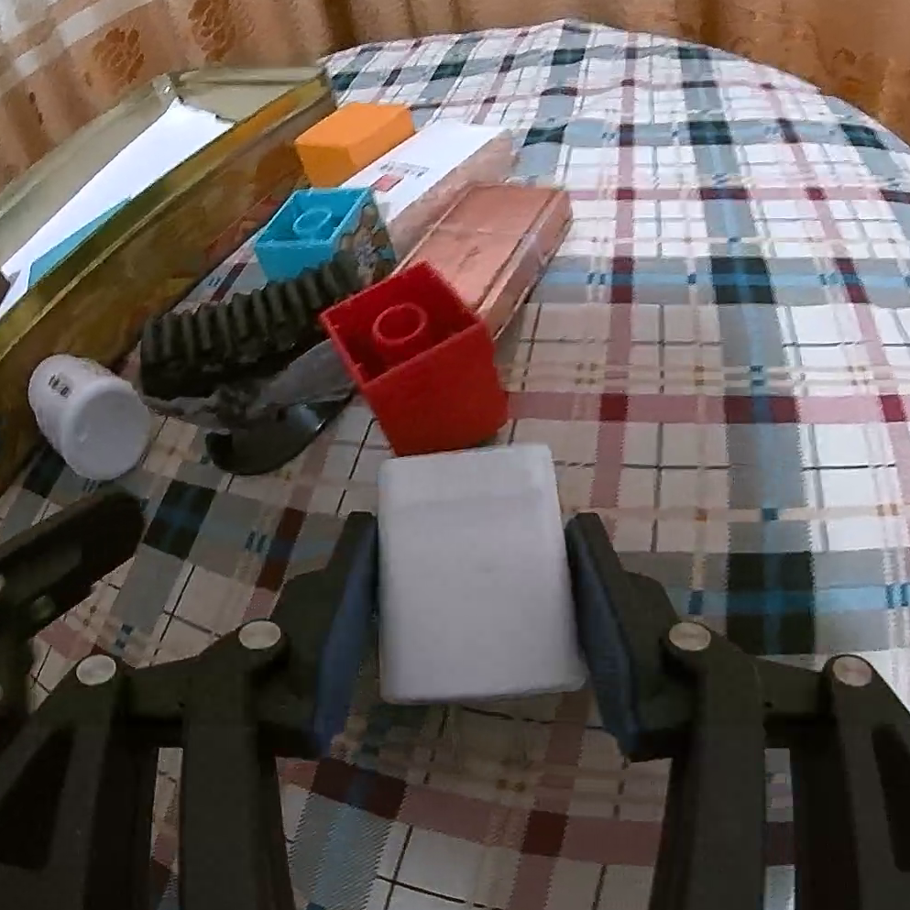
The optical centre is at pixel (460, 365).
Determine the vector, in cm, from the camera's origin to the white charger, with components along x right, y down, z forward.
(0.1, 3.6, 10.5)
